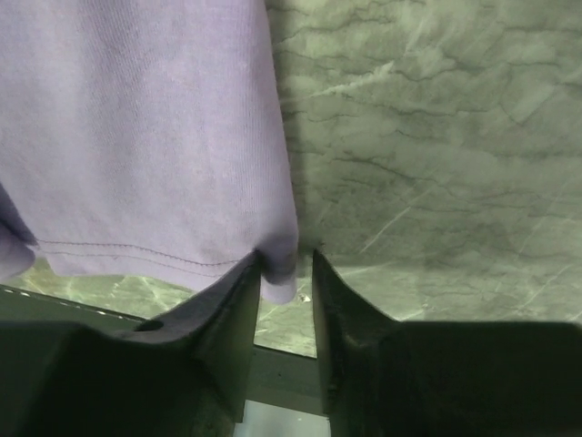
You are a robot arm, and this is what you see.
[request] From this vantage point, how far off is the point at (19, 76) (cm)? Leave out the unit.
[reply] 11.2
[request] Tell me the distance from the viewpoint to the point at (243, 212). Use cm. Leave out the unit.
[reply] 14.0
[request] Give me the direct distance from the point at (247, 37) to the point at (128, 36). Use cm. Leave out the unit.
[reply] 3.6
[request] Need depth of the point at (272, 118) from the camera. Use cm. Leave out the unit.
[reply] 10.6
[request] Tell me the depth offset from the point at (128, 36) to the point at (249, 198). Use cm. Leave out the unit.
[reply] 3.5
[request] Can you tell how far the point at (78, 75) is from the camera (cm)? Leave out the unit.
[reply] 10.8
[request] How far from the camera would you say the point at (247, 37) is (cm)? Leave out the unit.
[reply] 8.9
